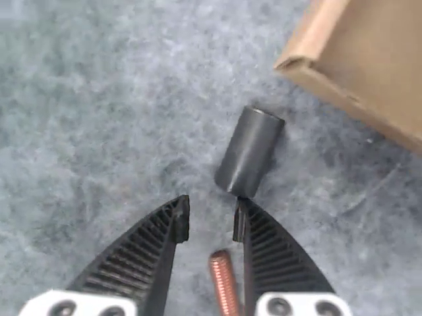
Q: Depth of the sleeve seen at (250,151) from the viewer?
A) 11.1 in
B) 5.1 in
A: B)
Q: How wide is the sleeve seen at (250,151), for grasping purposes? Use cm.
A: 2.0 cm.
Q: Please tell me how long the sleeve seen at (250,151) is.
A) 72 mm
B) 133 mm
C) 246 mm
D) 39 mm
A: D)
